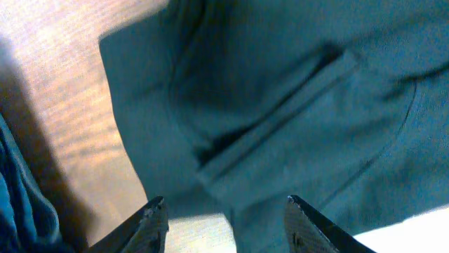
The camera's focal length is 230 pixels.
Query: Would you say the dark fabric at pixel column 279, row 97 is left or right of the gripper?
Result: right
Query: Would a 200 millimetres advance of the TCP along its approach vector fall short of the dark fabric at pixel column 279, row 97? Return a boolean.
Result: false
